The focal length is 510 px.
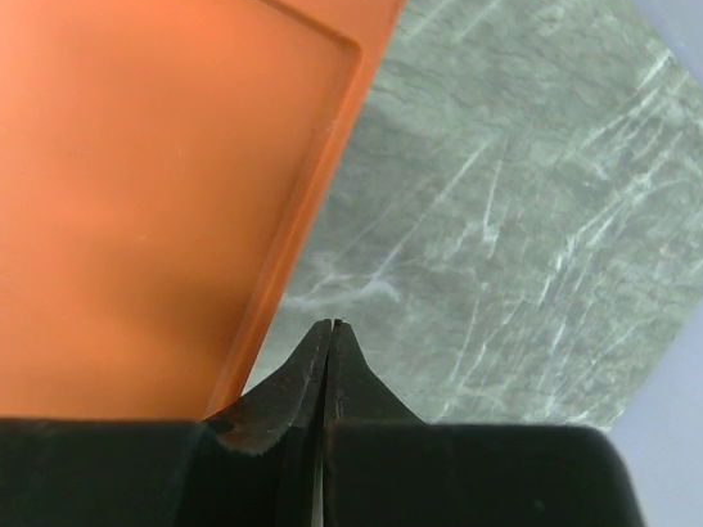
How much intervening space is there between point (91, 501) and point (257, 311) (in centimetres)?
10.1

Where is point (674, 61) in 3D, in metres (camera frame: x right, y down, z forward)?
(0.186, -0.117, 0.290)

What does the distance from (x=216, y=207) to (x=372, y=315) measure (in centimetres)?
17.0

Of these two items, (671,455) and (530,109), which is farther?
(671,455)

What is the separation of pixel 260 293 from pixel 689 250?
1.124 feet

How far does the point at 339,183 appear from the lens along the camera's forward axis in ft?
0.80

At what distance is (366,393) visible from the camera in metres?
0.09

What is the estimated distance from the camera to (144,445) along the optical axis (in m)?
0.03

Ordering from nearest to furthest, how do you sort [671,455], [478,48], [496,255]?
[478,48] < [496,255] < [671,455]

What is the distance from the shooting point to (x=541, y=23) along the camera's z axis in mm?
252

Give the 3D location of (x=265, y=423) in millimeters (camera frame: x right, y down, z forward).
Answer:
(-13, 24, 75)

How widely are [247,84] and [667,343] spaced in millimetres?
390

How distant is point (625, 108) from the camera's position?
0.29 m

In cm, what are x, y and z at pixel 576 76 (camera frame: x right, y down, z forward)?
(12.0, -10.0, 27.0)

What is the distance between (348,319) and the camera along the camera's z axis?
10.66 inches

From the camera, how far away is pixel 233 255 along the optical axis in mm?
121

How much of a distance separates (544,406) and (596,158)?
0.17m

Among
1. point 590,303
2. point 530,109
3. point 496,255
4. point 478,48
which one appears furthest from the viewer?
point 590,303

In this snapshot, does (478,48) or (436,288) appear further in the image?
(436,288)

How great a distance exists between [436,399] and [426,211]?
0.12m

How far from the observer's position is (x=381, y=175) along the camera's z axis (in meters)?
0.25

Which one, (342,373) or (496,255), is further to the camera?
(496,255)

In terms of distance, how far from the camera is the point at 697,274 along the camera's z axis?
364mm
